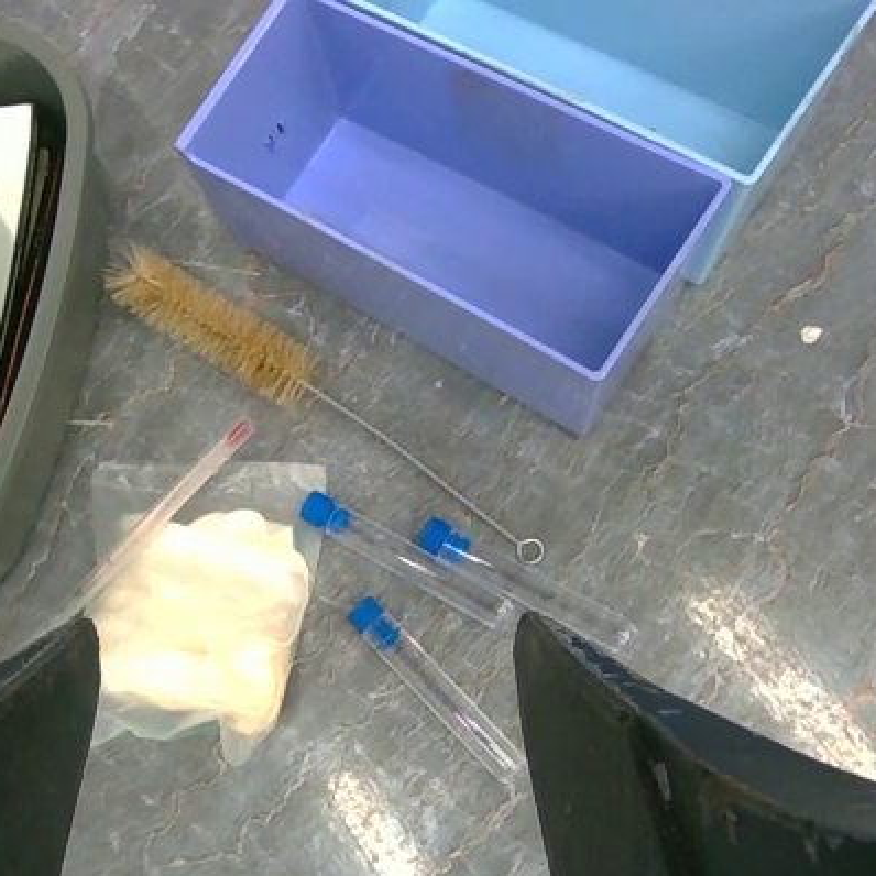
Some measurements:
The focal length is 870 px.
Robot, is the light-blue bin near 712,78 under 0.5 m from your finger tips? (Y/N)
Y

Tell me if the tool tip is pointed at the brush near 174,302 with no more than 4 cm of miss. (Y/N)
N

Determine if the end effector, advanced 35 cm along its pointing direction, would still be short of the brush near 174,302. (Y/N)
N

